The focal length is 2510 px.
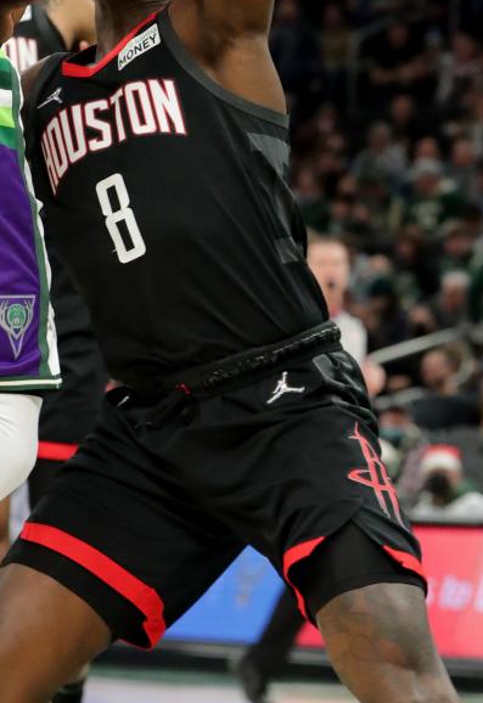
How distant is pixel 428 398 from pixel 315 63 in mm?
7696

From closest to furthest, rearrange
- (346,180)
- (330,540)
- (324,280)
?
(330,540) → (324,280) → (346,180)

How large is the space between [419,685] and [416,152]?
16145 mm

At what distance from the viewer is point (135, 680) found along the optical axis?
13.3m

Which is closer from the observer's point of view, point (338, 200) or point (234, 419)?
point (234, 419)

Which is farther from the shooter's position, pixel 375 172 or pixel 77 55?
pixel 375 172

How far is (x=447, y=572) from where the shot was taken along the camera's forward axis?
42.7 feet

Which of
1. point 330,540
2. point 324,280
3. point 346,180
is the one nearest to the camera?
point 330,540

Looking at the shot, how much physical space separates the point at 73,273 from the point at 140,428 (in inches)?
13.2

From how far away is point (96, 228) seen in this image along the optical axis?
453 cm

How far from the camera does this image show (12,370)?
4192 millimetres

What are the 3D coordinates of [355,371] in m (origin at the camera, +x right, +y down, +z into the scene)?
(0.21, 0.04, 4.56)

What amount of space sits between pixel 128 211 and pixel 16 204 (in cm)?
33

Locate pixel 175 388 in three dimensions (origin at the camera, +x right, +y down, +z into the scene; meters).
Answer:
(-0.12, 0.07, 4.47)

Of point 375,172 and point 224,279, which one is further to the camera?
point 375,172

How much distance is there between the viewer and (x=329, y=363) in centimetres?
448

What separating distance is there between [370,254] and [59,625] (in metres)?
14.6

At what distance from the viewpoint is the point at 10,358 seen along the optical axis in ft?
13.7

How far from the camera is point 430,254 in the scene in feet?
59.5

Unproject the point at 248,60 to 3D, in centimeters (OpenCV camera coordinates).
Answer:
(1, -52, 449)

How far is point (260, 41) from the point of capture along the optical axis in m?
4.53

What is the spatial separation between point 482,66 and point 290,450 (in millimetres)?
17244

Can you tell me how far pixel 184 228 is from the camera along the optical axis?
14.5 feet
